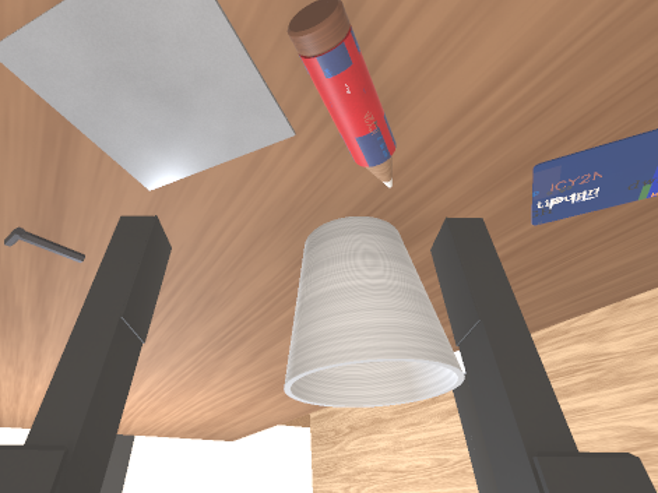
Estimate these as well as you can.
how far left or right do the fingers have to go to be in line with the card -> Right: 6.1 in
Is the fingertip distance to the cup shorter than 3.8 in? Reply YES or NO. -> YES
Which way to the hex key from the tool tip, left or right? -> Left
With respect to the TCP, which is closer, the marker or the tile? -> The marker
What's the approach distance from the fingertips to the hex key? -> 1.7 in
